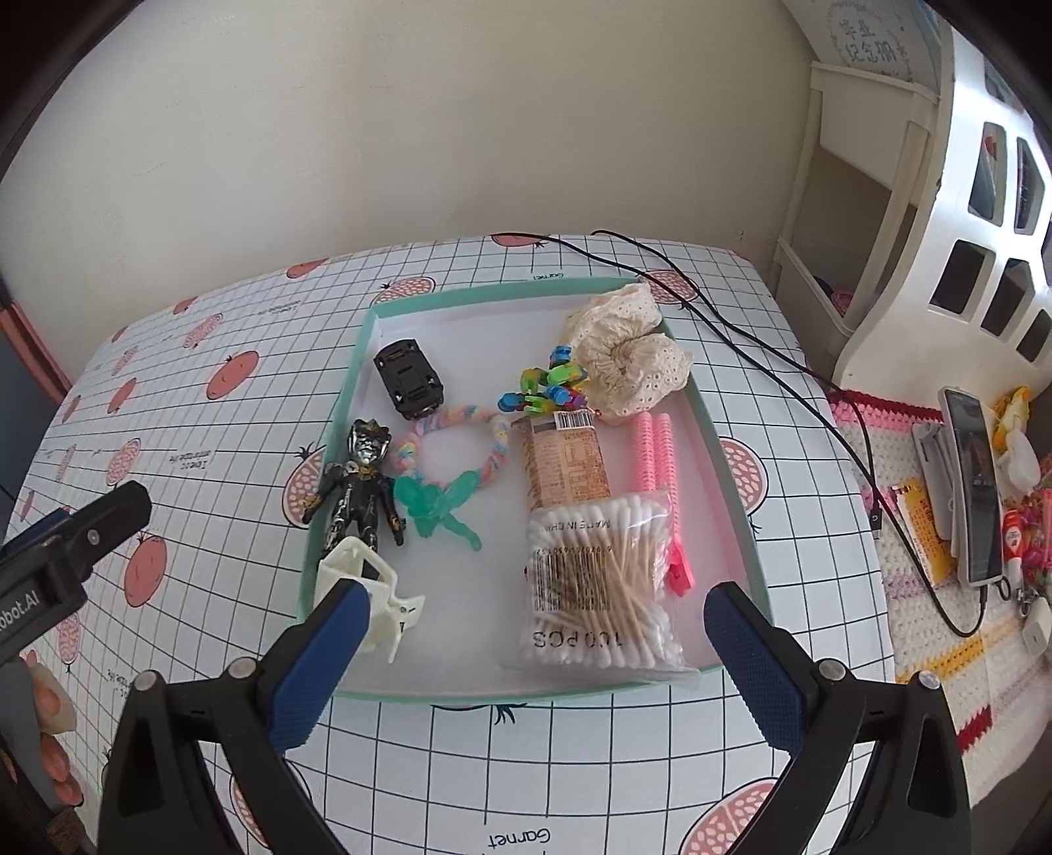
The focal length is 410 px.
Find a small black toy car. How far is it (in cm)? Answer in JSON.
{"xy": [414, 387], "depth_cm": 24.7}
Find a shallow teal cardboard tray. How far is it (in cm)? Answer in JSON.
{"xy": [487, 298], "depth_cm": 31.4}
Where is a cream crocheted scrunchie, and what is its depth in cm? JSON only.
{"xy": [633, 369], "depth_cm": 23.4}
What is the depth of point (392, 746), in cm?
15.8
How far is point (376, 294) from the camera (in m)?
0.371
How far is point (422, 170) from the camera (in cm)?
40.6
